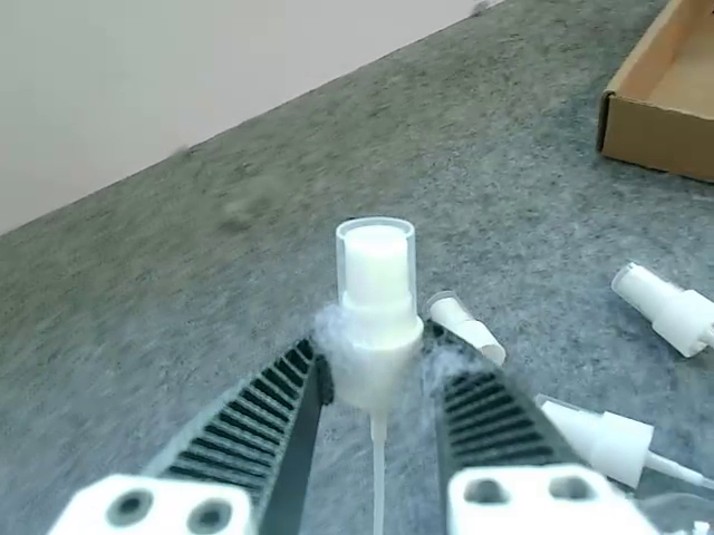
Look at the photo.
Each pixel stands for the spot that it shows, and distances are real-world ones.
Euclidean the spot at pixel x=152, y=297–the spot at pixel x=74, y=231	117 mm
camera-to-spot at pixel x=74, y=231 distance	382 mm
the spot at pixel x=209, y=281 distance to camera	310 mm
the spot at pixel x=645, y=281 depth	214 mm
